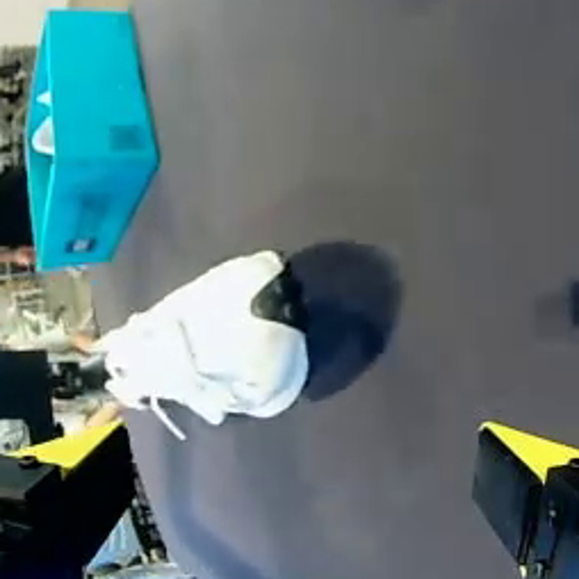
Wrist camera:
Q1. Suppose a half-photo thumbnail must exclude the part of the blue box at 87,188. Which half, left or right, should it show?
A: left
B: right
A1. B

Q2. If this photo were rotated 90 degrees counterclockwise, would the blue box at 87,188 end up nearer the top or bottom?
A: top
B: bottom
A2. B

